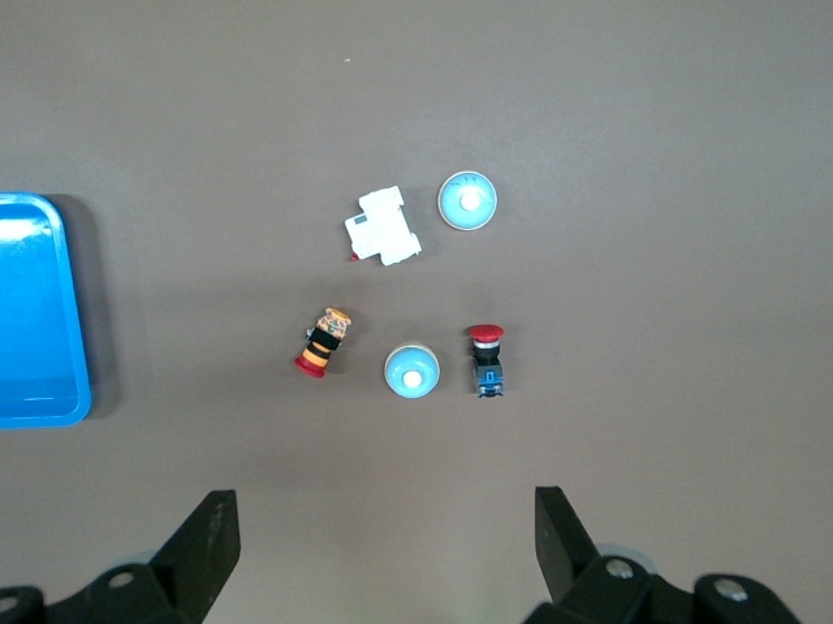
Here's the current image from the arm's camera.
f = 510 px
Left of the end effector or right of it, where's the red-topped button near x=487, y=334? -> right
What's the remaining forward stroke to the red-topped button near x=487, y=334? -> about 39.7 cm
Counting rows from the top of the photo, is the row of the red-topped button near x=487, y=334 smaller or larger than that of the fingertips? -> smaller
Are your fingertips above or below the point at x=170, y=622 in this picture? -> above
